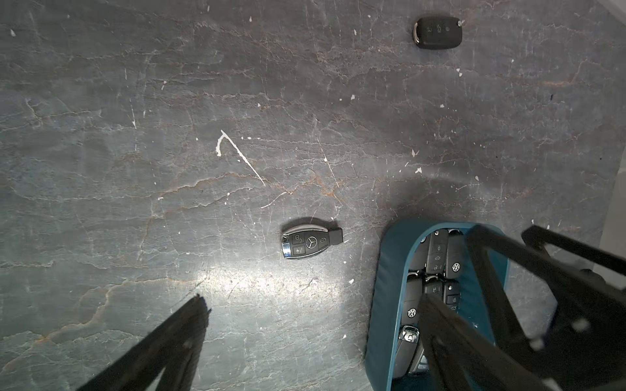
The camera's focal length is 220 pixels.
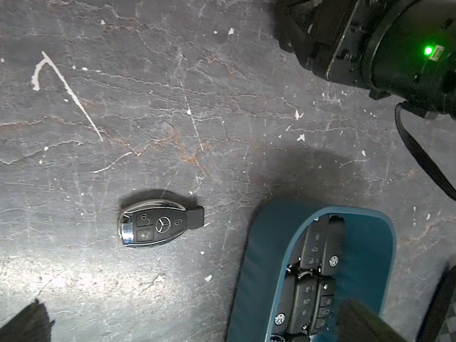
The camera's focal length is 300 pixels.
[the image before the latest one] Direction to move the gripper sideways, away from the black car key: left.
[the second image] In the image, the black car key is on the right.
